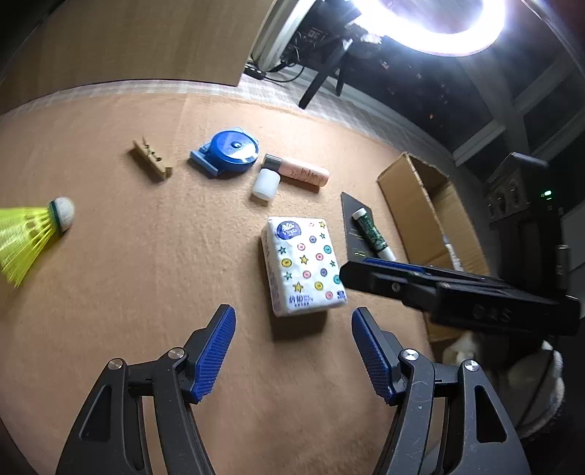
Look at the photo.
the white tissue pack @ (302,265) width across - 5.7 cm
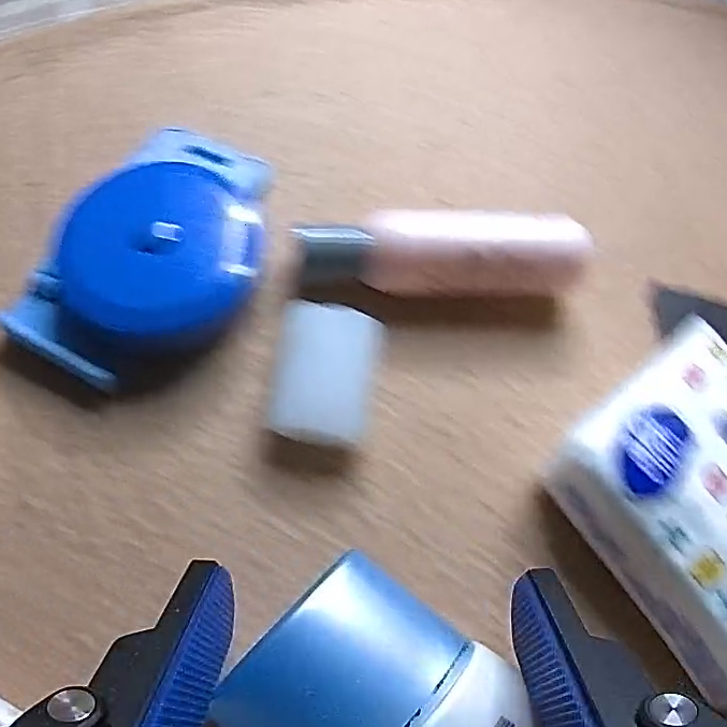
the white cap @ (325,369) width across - 2.3 cm
